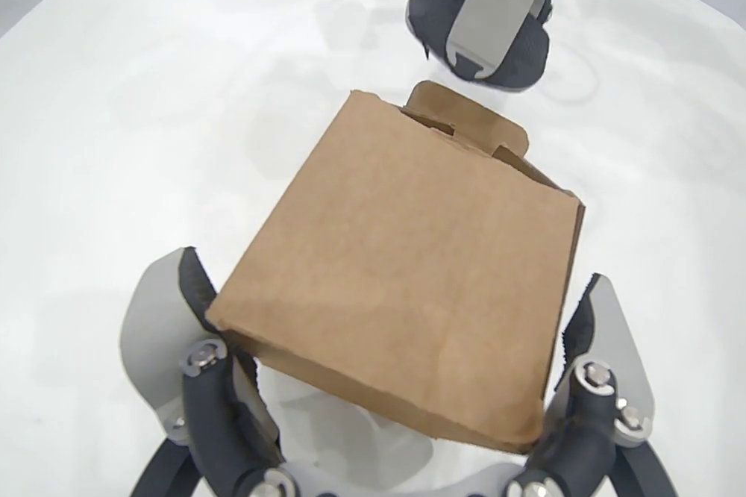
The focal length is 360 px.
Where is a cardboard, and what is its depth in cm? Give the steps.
Location: (406, 277)
Edges: (283, 194), (558, 315)
Size in pixels = √((558 − 283)² + (315 − 194)²) = 300 px
Actual size ≈ 7.8 cm
Distance = focal length × actual size / size in pixels = 360 × 7.8 / 300 = 9.4 cm
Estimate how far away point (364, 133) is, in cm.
10.3
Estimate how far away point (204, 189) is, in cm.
17.1
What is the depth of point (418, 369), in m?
0.081
